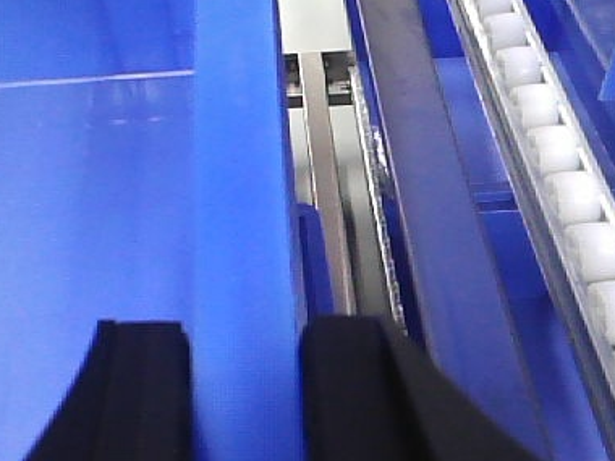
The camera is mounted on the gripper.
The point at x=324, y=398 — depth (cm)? Approximately 9.5 cm.
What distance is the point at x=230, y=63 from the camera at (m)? Approximately 0.164 m.
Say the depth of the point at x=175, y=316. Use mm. Approximately 288 mm.
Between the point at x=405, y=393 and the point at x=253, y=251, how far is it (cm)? Approximately 4.5 cm.
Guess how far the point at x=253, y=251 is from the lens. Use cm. Approximately 13.1 cm.
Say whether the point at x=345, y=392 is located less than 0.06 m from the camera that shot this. No.
